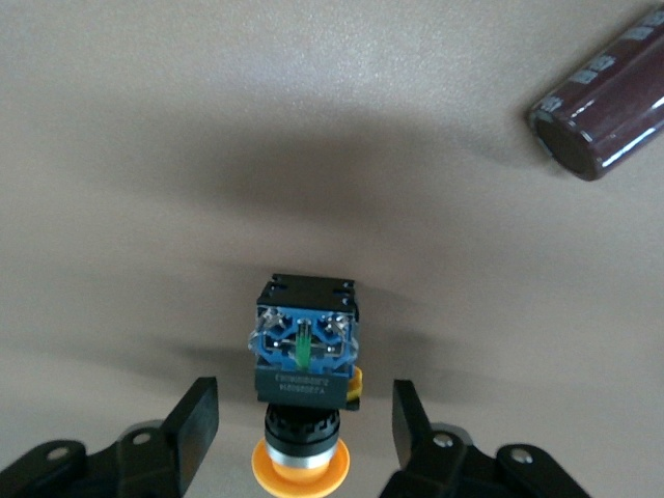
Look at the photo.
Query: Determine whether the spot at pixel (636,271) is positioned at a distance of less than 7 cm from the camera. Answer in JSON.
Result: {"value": false}
